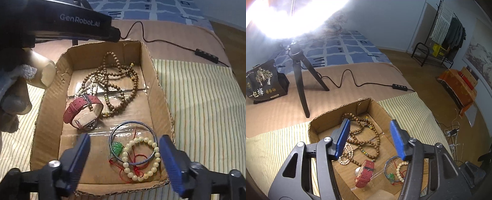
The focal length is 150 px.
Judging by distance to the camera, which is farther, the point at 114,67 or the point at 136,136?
the point at 114,67

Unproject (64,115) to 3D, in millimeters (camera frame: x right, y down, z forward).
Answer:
(-85, 22, 202)

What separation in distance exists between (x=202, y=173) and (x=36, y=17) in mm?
126

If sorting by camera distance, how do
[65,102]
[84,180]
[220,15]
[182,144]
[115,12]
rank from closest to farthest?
[84,180], [182,144], [65,102], [115,12], [220,15]

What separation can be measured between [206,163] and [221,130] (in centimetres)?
7.2

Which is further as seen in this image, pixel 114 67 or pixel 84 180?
pixel 114 67

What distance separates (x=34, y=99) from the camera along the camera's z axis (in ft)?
0.954

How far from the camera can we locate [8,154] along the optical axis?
0.211 metres

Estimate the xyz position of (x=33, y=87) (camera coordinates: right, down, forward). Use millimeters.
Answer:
(-220, -30, 314)

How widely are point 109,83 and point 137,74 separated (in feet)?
0.203

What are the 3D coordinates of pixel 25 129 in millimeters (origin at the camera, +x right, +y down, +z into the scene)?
(-198, 60, 245)

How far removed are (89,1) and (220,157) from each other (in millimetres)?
1022

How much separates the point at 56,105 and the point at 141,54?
0.197 metres

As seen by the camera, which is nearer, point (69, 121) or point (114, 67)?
point (69, 121)

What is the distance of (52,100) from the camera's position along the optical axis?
0.231m

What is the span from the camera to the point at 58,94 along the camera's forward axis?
252 mm

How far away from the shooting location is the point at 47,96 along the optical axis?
0.718ft

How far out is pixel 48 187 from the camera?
0.170 ft

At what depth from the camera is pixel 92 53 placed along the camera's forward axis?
29.9 cm

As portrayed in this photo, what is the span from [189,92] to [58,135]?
0.835 ft

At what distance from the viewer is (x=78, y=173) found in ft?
0.254

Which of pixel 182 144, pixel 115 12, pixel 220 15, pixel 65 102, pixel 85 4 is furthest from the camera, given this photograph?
pixel 220 15

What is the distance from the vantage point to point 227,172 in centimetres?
17.3
